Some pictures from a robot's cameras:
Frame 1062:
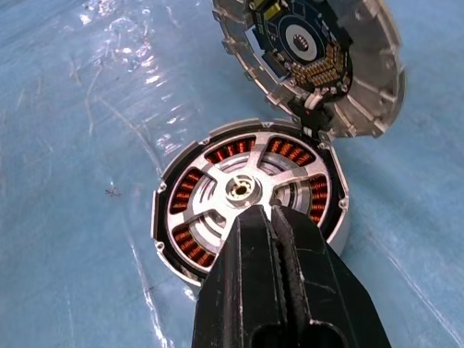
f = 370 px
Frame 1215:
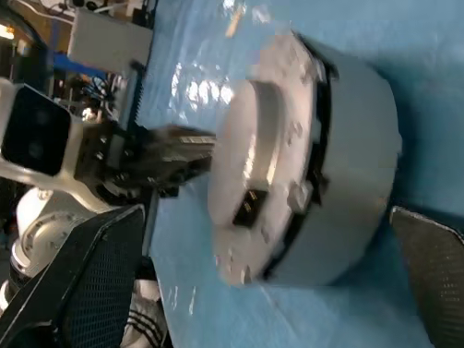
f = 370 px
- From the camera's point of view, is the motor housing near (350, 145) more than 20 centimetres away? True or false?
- false
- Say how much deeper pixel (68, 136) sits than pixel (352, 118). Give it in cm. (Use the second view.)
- 10.6 centimetres
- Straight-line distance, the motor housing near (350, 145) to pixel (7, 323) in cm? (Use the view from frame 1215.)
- 8.5 centimetres
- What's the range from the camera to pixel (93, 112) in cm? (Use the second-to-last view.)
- 29.7 centimetres
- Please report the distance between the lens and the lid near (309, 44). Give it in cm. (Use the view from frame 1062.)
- 14.2 centimetres
